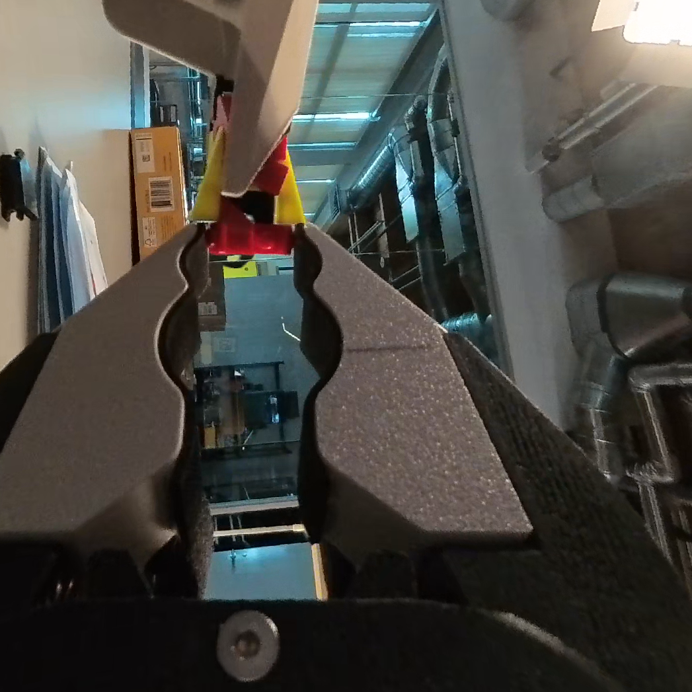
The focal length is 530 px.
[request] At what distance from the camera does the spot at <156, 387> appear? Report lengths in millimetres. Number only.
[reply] 81
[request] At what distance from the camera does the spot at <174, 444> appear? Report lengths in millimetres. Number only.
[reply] 74
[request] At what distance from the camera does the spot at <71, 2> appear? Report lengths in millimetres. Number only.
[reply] 244
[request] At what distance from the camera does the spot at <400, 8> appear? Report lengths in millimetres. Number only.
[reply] 4182
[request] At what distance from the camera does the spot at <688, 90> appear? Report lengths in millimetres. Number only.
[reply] 2320
